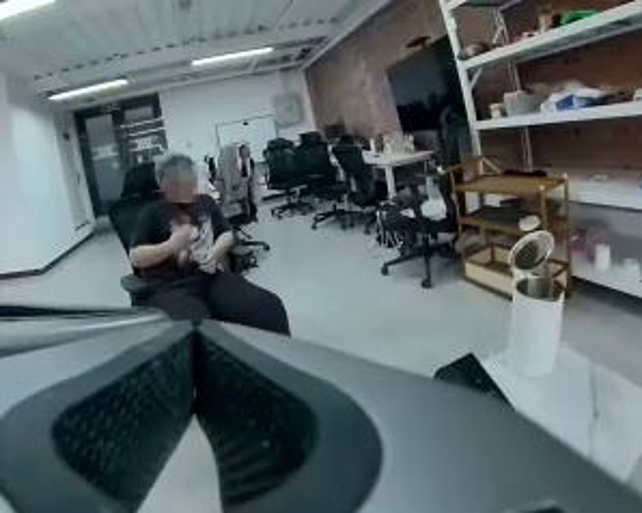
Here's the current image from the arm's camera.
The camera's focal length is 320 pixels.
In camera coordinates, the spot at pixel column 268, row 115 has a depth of 4786 millimeters.
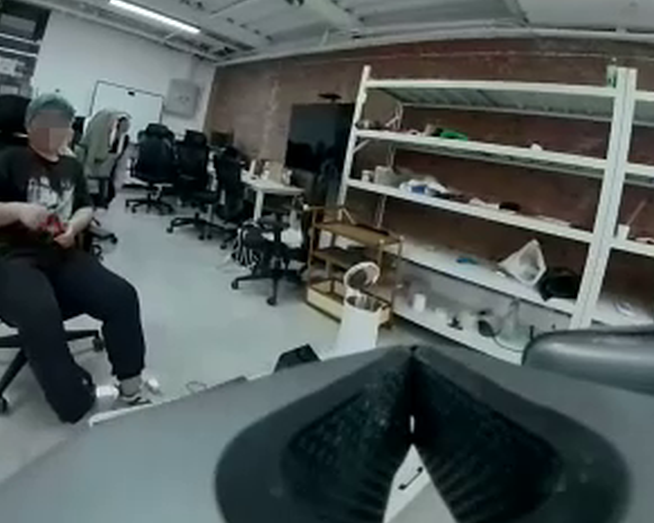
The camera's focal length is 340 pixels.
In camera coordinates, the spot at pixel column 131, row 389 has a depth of 1399 millimeters.
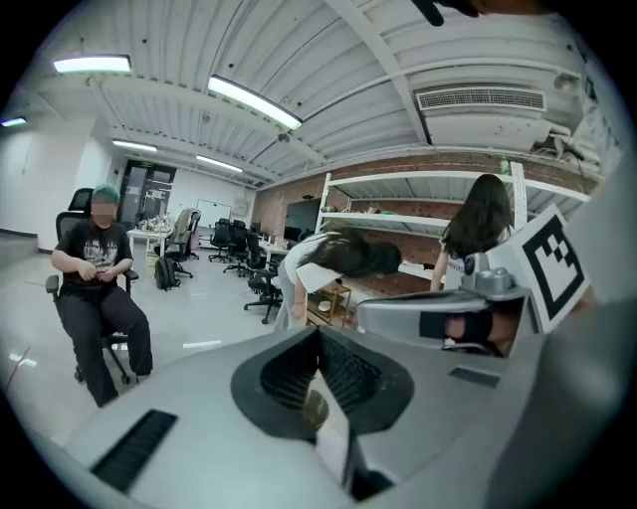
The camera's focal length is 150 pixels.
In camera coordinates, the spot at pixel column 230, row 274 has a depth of 2928 millimeters.
